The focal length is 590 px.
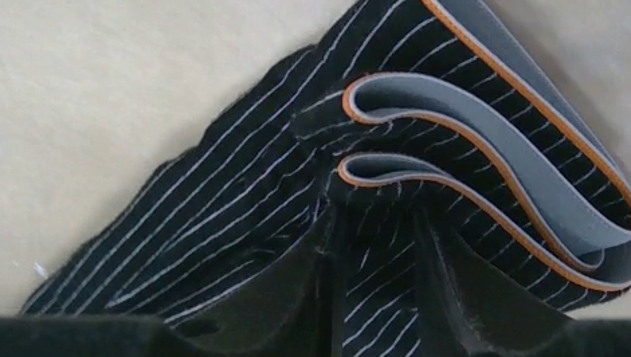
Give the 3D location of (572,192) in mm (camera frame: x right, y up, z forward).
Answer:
(57, -3, 124)

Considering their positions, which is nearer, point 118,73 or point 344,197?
point 344,197

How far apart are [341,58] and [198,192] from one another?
6.1 cm

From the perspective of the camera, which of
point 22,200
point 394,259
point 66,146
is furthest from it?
point 22,200

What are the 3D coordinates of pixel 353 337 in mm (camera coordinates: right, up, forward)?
(11, -44, 163)

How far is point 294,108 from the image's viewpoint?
5.64 inches

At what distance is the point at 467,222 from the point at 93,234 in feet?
0.427

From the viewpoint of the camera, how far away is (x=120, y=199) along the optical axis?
190 millimetres

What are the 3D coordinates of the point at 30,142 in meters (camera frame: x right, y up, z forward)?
(-0.086, 0.011, 0.189)

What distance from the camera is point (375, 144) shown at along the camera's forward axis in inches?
5.20

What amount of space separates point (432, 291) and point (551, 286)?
0.043 m

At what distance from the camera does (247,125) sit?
0.152 m

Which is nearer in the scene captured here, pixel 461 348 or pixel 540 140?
pixel 461 348

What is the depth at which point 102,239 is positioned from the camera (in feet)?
0.623

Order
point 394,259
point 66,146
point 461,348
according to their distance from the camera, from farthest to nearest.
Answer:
point 66,146, point 394,259, point 461,348

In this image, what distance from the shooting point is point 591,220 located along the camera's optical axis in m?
0.126

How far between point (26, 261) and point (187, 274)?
0.263 ft

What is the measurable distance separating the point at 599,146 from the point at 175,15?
105mm

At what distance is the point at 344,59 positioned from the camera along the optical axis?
0.130 m

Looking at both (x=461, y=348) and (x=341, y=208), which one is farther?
(x=341, y=208)

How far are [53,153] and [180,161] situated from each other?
1.92 inches

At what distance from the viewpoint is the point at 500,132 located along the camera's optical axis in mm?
123

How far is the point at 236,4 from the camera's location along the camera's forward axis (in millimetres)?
139
